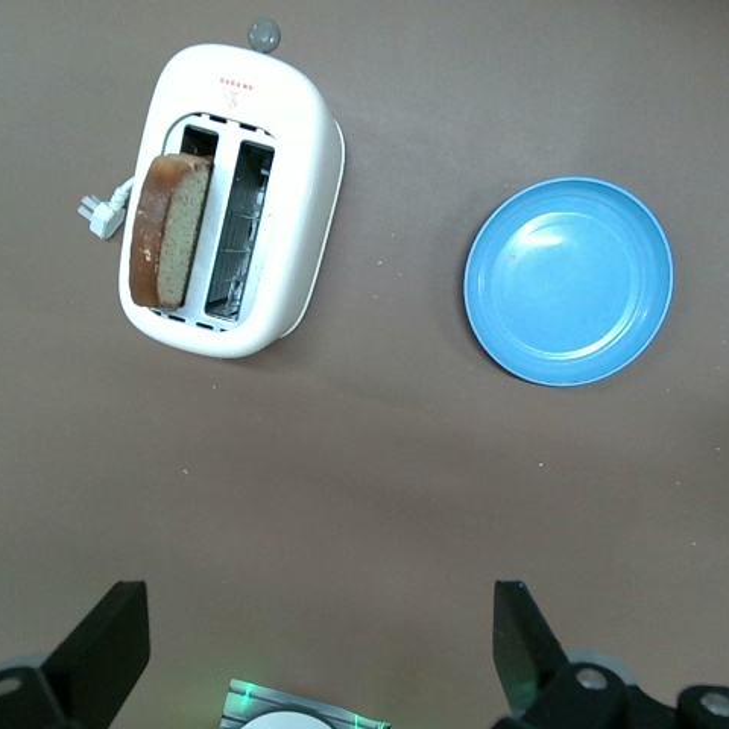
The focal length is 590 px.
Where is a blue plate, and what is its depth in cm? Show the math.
Pixel: (570, 265)
Opposite edges: (465, 281), (672, 281)
Apparent span = 672 − 465 = 207 px
Physical span ≈ 19.6 cm
Depth = focal length × physical span ÷ apparent span = 590 × 19.6 ÷ 207 = 55.9 cm
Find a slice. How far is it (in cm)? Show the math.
Pixel: (178, 178)
Opposite edges: (150, 307), (181, 154)
Apparent span = √((181 − 150)² + (307 − 154)²) = 156 px
Physical span ≈ 10.0 cm
Depth = focal length × physical span ÷ apparent span = 590 × 10.0 ÷ 156 = 37.8 cm
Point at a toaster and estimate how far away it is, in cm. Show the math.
Pixel: (231, 105)
Opposite edges: (198, 353), (264, 55)
Apparent span = √((264 − 198)² + (353 − 55)²) = 305 px
Physical span ≈ 21.5 cm
Depth = focal length × physical span ÷ apparent span = 590 × 21.5 ÷ 305 = 41.6 cm
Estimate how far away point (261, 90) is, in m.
0.403
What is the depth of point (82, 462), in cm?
64.2
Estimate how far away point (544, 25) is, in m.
0.535
